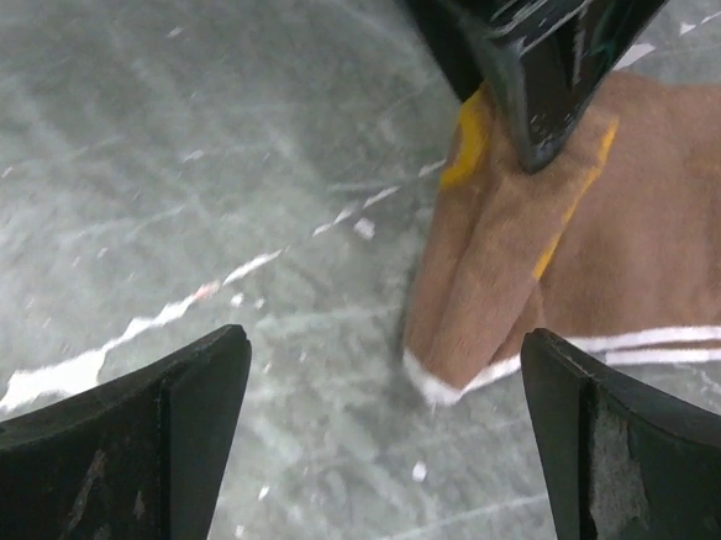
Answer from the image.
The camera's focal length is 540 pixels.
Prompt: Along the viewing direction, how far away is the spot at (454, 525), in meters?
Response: around 0.246 meters

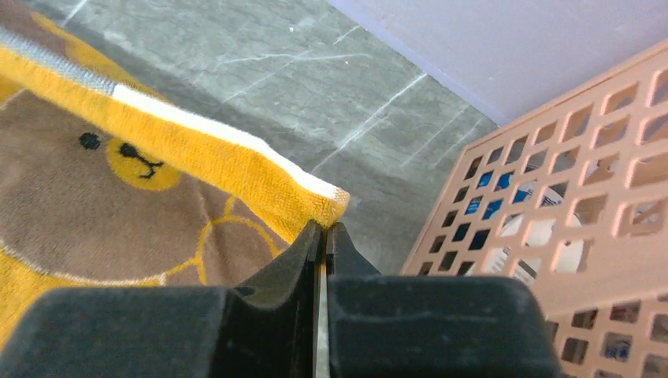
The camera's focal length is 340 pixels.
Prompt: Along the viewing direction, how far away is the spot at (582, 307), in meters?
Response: around 0.111 meters

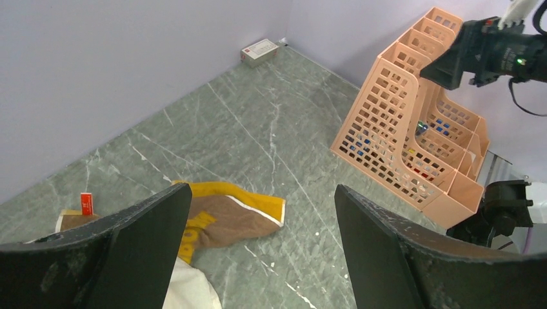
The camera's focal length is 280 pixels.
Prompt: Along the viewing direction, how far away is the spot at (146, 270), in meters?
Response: around 0.100 meters

